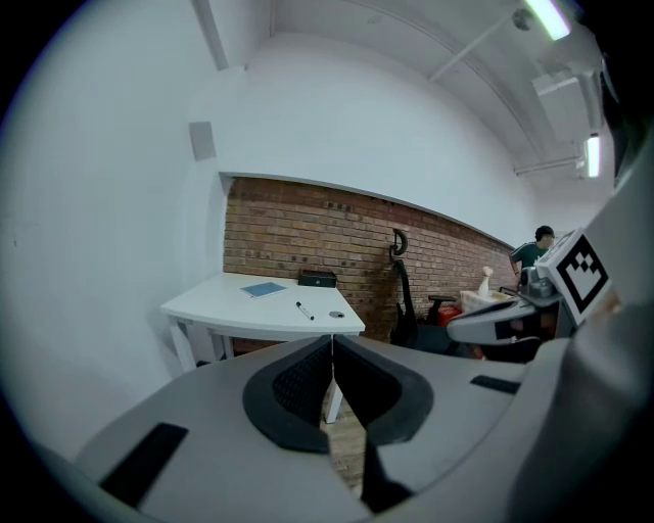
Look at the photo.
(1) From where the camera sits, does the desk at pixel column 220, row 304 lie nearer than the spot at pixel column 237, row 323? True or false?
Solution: False
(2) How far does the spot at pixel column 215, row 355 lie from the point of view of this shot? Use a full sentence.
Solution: The depth of the spot at pixel column 215, row 355 is 85.3 centimetres.
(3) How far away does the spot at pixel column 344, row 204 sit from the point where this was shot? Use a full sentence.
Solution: The spot at pixel column 344, row 204 has a depth from the camera of 109.4 centimetres.
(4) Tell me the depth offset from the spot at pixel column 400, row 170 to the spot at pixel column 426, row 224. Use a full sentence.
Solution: Subtracting the depth of the spot at pixel column 400, row 170 from that of the spot at pixel column 426, row 224 gives 27.9 centimetres.
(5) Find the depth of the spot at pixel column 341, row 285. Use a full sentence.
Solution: The z-distance from the camera to the spot at pixel column 341, row 285 is 116.5 centimetres.
